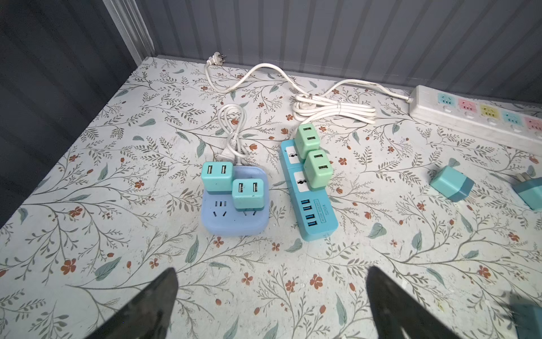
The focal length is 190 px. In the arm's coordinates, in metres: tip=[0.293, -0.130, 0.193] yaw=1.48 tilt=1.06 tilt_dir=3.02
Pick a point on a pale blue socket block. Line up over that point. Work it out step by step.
Pale blue socket block: pixel (234, 223)
Going straight down, the gripper lands at: (263, 297)
Error right in the image ≈ -0.040 m
Error up in the image ≈ 0.080 m
Image right, in the arm's axes = (cos(yaw), sin(yaw)) = (cos(1.48), sin(1.48)) = (0.091, 0.996)
Image up, in the arm's axes = (-sin(yaw), cos(yaw)) = (-0.996, 0.091)
Move = error right × image right + error up × image up = -0.040 × (0.091, 0.996) + 0.080 × (-0.996, 0.091) = (-0.083, -0.033) m
New position = tip + move = (0.293, -0.130) + (-0.083, -0.033) = (0.210, -0.163) m
Length of the move = √((-0.083)² + (-0.033)²) = 0.089 m
Already lined up (within 0.02 m)? 0.089 ≥ 0.02, so no
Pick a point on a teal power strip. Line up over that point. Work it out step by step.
Teal power strip: pixel (310, 211)
Going straight down, the gripper lands at: (263, 297)
Error right in the image ≈ 0.068 m
Error up in the image ≈ 0.097 m
Image right, in the arm's axes = (cos(yaw), sin(yaw)) = (cos(1.48), sin(1.48)) = (0.091, 0.996)
Image up, in the arm's axes = (-sin(yaw), cos(yaw)) = (-0.996, 0.091)
Move = error right × image right + error up × image up = 0.068 × (0.091, 0.996) + 0.097 × (-0.996, 0.091) = (-0.090, 0.077) m
New position = tip + move = (0.293, -0.130) + (-0.090, 0.077) = (0.203, -0.053) m
Length of the move = √((-0.090)² + 0.077²) = 0.118 m
Already lined up (within 0.02 m)? 0.118 ≥ 0.02, so no
